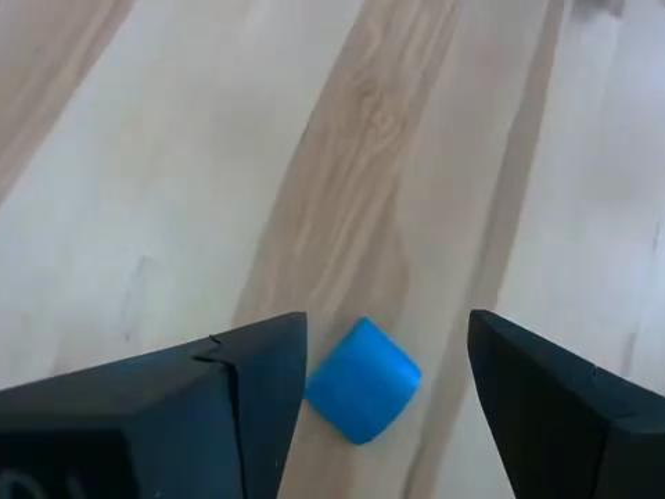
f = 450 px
(1) Give the horizontal offset in the image from the fingertips to the small blue block @ 363,379. Answer in centimeters.
Solution: 0.4 cm left.
(2) how far till the fingertips are even with the small blue block @ 363,379
Answer in centimeters.
Solution: Approximately 3.7 cm.
